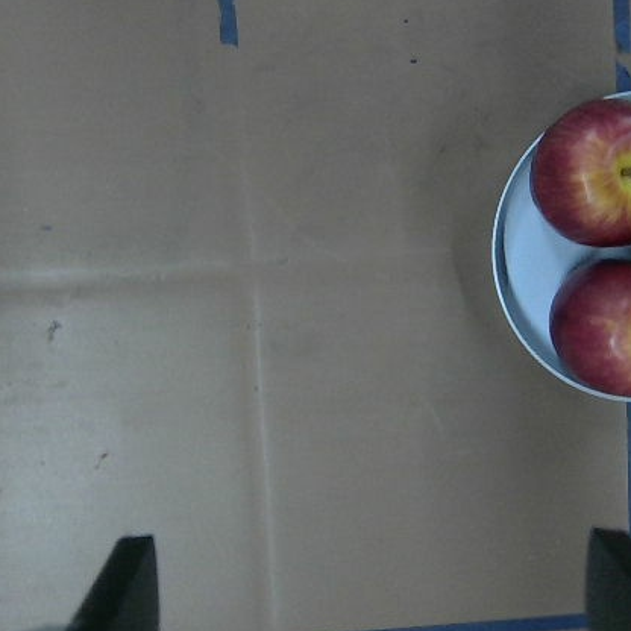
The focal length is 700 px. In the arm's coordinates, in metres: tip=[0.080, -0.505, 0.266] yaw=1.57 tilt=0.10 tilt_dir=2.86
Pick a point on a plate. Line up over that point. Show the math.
Plate: pixel (533, 258)
Where the gripper would land: (325, 391)
Offset right in the image ≈ 0.126 m
Offset up in the image ≈ 0.079 m
Image right, in the arm's axes = (cos(yaw), sin(yaw)) = (cos(1.57), sin(1.57)) = (0.001, 1.000)
Image up, in the arm's axes = (-sin(yaw), cos(yaw)) = (-1.000, 0.001)
Move = offset right * image right + offset up * image up = 0.126 * (0.001, 1.000) + 0.079 * (-1.000, 0.001) = (-0.079, 0.126) m
Goal = tip + move = (0.080, -0.505) + (-0.079, 0.126) = (0.001, -0.379) m
Distance to move = sqrt((-0.079)^2 + 0.126^2) = 0.149 m
Lined up before the move (within 0.02 m)? 0.149 >= 0.02, so no
